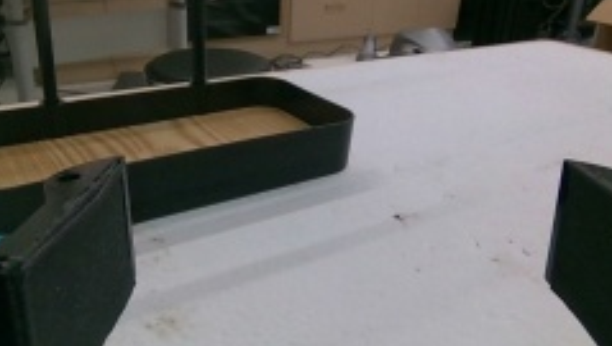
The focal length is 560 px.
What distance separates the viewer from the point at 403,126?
0.390 m

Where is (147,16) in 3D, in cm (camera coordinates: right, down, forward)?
(-56.7, -55.7, 195.1)

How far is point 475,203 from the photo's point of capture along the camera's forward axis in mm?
293

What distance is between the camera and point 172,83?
1239 millimetres

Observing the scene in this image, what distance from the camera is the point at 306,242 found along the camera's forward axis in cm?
24.9

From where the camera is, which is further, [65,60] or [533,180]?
[65,60]

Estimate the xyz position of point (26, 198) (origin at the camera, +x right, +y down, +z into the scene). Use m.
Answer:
(-0.111, 0.010, 0.217)

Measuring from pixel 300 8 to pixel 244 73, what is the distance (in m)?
1.841

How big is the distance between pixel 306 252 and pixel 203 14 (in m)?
0.170

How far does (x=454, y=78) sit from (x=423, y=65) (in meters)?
0.049

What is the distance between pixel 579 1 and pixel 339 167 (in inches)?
140.78

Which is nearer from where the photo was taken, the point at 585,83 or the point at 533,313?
the point at 533,313

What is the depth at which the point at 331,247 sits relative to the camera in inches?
9.75

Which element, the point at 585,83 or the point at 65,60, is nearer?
the point at 585,83

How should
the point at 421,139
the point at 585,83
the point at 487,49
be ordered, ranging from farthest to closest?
the point at 487,49
the point at 585,83
the point at 421,139

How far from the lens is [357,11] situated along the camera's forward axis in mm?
3230

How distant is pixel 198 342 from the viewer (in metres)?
0.189

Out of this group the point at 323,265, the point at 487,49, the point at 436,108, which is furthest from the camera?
the point at 487,49

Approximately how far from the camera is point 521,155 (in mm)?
357

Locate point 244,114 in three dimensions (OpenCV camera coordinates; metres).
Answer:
(-0.041, -0.039, 0.366)

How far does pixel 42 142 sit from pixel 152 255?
120mm

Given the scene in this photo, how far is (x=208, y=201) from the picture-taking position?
0.271 meters
